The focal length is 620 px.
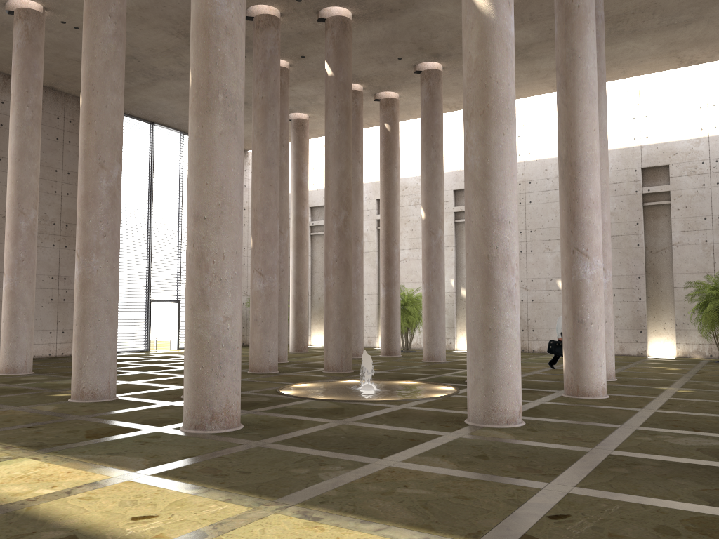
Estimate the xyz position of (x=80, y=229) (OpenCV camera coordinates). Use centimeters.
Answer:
(-532, -77, 1186)

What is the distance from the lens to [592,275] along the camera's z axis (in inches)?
479

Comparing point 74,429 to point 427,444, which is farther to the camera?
point 74,429

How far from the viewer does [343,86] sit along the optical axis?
18.0 meters

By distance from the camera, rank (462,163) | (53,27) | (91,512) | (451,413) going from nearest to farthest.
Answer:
(91,512) → (451,413) → (53,27) → (462,163)

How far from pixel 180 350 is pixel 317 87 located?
43.6 feet

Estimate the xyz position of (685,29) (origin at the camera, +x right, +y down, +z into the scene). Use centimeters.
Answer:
(1018, -751, 1943)

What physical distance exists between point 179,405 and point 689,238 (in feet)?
66.2

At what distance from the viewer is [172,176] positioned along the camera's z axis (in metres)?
29.4

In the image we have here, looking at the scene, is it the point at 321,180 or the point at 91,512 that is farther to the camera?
the point at 321,180

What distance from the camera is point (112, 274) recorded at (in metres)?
12.0

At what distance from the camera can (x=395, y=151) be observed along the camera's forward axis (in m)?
24.8

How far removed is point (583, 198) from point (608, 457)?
21.4ft

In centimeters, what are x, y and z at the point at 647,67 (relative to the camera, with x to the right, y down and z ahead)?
(1037, -729, 2240)

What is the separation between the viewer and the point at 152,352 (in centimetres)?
2688

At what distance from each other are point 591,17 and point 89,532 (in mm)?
12573

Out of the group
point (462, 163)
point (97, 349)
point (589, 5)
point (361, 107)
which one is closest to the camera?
point (97, 349)

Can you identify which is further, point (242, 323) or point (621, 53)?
point (242, 323)

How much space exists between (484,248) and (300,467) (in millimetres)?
4303

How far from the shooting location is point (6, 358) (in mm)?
16890

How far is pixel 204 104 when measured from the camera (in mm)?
8878

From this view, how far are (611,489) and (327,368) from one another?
480 inches

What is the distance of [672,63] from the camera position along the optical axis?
72.5ft
